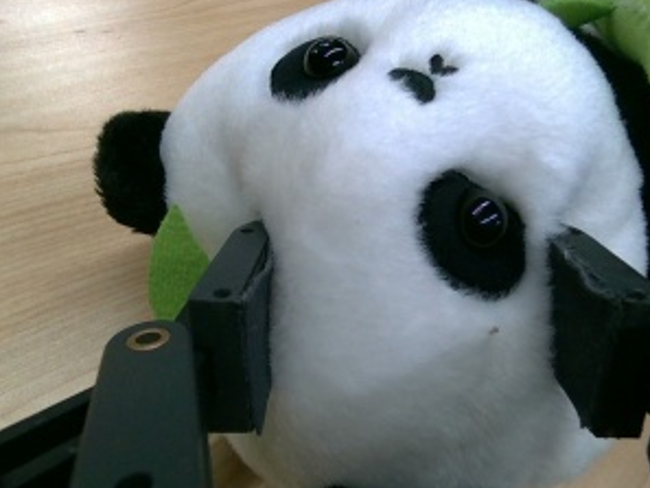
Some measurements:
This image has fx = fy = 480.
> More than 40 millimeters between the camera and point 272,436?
yes
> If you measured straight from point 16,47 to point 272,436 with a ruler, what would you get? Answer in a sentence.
The distance is about 194 millimeters.
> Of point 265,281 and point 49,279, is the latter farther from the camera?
yes
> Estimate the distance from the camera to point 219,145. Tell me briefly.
Maybe 105 millimeters.
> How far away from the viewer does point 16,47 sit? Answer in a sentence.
That's 198 millimeters.
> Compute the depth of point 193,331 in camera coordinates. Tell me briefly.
Depth: 74 millimeters.
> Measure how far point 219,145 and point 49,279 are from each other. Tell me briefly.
Just about 83 millimeters.
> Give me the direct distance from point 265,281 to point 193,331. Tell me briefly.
Just about 16 millimeters.
